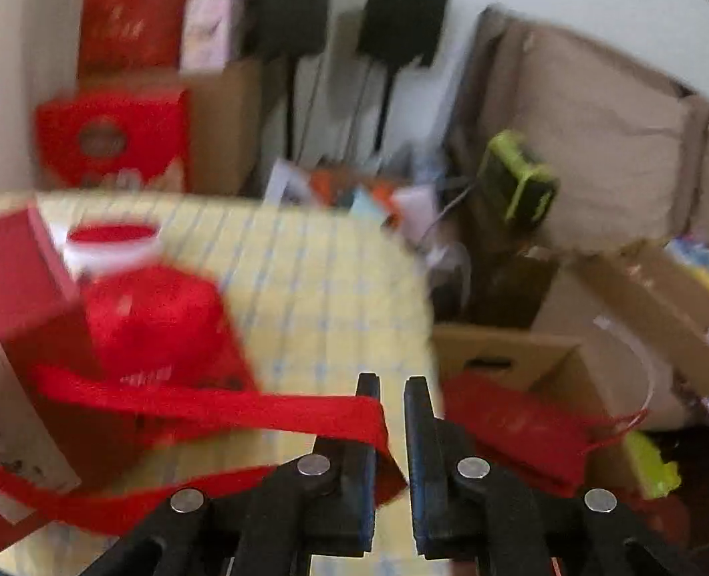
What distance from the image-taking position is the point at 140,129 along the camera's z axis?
63.1 centimetres

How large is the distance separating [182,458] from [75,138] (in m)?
0.704

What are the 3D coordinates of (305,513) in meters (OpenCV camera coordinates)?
(-0.010, 0.042, 0.069)

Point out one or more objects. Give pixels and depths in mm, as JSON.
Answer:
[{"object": "tablecloth", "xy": [321, 270], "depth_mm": 374}]

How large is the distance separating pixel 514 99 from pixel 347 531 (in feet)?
3.265

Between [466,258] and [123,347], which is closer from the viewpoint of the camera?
[123,347]

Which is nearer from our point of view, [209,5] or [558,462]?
[558,462]

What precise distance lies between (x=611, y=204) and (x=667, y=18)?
781 mm

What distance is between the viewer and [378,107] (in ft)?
3.520

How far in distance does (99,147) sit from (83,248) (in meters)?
0.455

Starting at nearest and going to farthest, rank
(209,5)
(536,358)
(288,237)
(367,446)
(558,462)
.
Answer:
(367,446)
(558,462)
(288,237)
(536,358)
(209,5)

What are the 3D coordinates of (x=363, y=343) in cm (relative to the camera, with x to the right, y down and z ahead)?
(0.7, 4.2, 30.7)

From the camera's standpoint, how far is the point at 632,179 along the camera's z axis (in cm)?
80.1

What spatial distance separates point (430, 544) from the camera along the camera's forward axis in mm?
64

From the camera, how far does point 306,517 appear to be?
69 mm

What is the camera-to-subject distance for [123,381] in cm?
22.8

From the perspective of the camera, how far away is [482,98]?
98.4 cm

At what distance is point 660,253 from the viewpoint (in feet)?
2.444
